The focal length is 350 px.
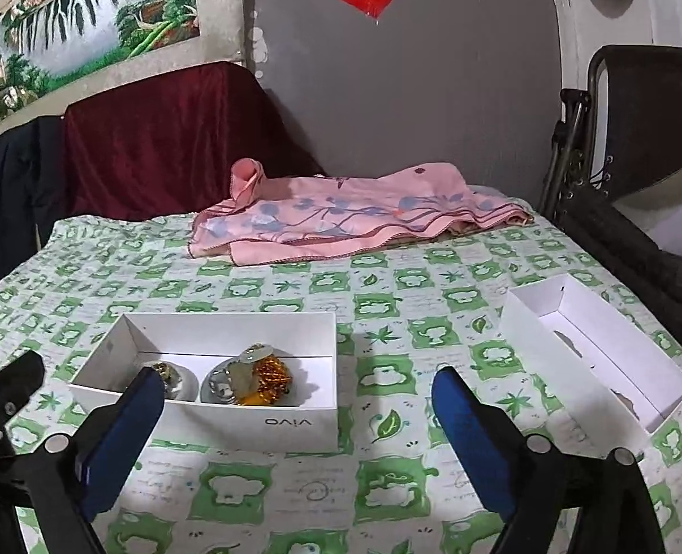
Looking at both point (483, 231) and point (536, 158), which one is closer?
point (483, 231)

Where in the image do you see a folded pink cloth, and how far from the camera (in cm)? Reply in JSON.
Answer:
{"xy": [346, 230], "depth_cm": 47.3}

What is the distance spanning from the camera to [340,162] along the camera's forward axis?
0.787 m

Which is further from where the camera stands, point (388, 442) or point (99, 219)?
point (99, 219)

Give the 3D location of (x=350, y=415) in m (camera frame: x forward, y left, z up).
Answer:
(0.224, -0.008, -0.094)

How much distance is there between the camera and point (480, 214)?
0.525 m

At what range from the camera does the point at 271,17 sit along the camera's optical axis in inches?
24.36

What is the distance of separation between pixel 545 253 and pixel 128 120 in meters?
0.752

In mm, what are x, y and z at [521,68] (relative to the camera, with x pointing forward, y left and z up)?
(650, -454, 495)

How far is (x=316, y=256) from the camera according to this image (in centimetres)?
42.7

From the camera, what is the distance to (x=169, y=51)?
2.002 ft

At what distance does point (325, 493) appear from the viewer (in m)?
0.170

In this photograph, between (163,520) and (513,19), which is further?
(513,19)

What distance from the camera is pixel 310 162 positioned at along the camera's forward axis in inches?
30.38

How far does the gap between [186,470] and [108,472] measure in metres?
0.142

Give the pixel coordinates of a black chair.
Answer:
[651,145]

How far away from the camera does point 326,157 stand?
77.9cm

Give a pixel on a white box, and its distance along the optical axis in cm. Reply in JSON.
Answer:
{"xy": [244, 422], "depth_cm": 18.2}

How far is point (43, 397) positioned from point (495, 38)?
1.012m

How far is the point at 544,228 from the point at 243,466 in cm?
54.5
